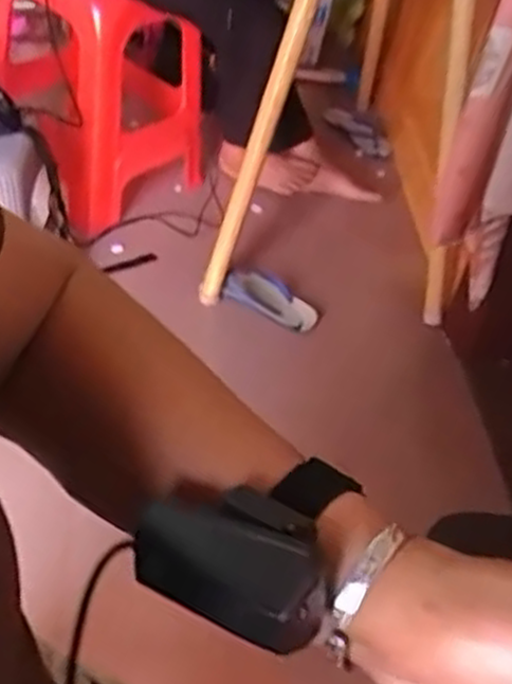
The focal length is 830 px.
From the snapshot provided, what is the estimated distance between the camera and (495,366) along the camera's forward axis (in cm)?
166.0

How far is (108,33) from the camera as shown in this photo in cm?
152.4

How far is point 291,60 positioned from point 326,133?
875mm

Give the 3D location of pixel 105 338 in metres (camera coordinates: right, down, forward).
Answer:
(-0.064, -0.002, 0.348)

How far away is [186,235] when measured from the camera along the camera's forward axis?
72.83 inches

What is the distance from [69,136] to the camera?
1585 mm

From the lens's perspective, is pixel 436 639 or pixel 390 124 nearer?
pixel 436 639

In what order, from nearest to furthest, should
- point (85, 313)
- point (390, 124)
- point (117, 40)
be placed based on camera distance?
1. point (85, 313)
2. point (117, 40)
3. point (390, 124)

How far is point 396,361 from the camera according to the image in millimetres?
1806

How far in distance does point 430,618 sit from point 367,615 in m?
0.023

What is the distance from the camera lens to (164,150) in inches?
71.21

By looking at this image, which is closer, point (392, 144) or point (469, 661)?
point (469, 661)

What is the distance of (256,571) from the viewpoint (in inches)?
10.61

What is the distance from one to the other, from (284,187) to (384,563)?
64.46 inches

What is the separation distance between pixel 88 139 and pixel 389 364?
0.794 metres

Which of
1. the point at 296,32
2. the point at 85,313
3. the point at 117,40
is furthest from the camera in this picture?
the point at 117,40

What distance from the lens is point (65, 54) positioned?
154.9 cm

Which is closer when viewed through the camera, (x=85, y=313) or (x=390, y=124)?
(x=85, y=313)

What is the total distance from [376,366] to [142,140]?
72.2 centimetres

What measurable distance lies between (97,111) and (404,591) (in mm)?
1428

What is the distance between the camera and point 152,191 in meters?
1.846

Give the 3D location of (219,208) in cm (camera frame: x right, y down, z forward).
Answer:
(-8.0, -28.9, 177.5)

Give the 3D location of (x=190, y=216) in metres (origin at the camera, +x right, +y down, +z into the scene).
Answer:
(-0.145, -0.279, 1.827)
